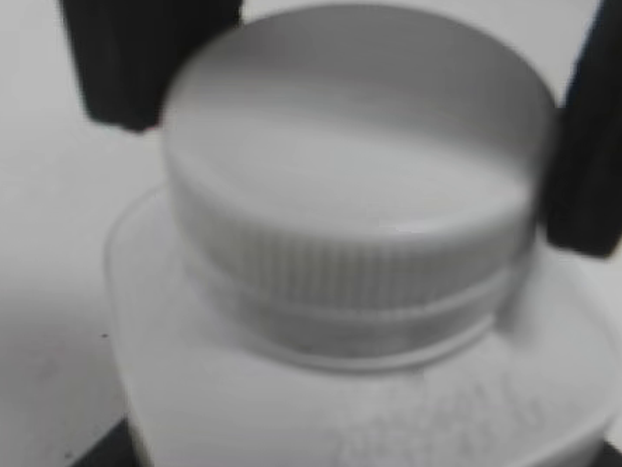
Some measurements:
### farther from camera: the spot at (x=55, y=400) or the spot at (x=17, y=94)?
spot at (x=17, y=94)

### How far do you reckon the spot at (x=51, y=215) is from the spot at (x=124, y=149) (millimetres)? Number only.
33

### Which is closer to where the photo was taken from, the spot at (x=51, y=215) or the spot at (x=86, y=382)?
spot at (x=86, y=382)

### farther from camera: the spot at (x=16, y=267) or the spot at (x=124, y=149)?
spot at (x=124, y=149)

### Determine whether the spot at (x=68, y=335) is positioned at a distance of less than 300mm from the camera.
Yes

